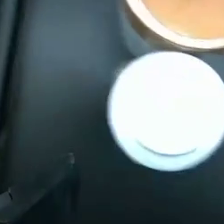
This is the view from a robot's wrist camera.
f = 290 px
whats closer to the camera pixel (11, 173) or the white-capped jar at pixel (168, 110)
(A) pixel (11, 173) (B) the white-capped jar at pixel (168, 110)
(B) the white-capped jar at pixel (168, 110)

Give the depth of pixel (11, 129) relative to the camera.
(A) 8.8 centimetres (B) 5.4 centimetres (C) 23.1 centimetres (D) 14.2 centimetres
(C) 23.1 centimetres

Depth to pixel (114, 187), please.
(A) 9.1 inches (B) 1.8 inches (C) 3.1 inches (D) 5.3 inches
(A) 9.1 inches

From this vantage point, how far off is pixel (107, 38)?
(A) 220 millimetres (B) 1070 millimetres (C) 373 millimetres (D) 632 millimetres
(A) 220 millimetres

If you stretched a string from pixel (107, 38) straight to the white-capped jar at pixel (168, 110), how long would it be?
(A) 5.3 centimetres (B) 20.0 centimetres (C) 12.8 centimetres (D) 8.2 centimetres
(C) 12.8 centimetres

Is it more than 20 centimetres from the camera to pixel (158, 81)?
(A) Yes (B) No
(B) No

